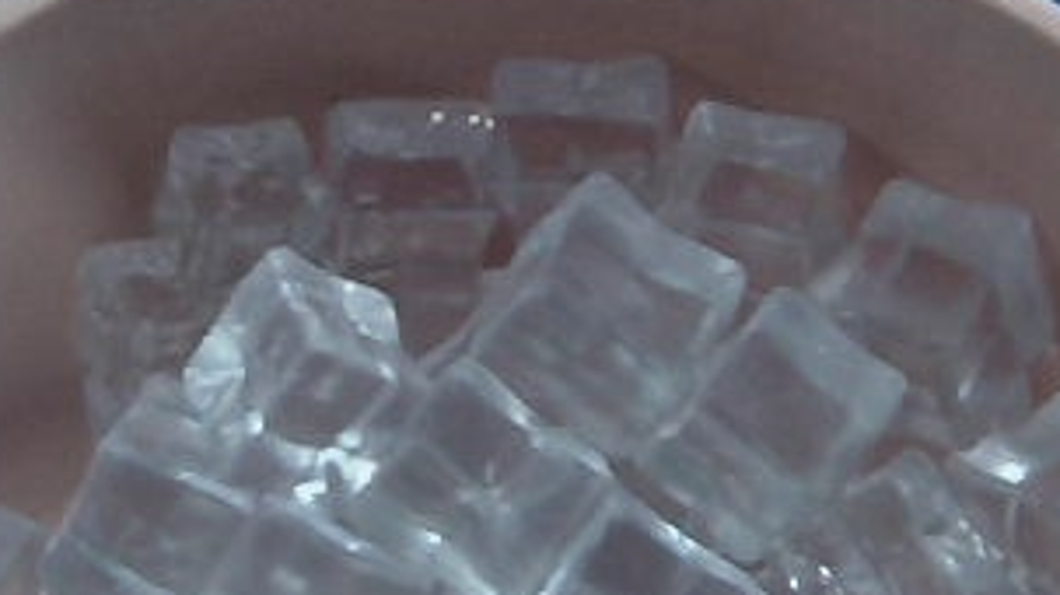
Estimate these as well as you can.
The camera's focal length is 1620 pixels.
> Would tapping the ice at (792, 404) from the left move it closer to the middle of the image?
No.
> Of the two upright gridlines in a rule-of-thirds overlay, which one, right or left, is closer to the ice?
Right.
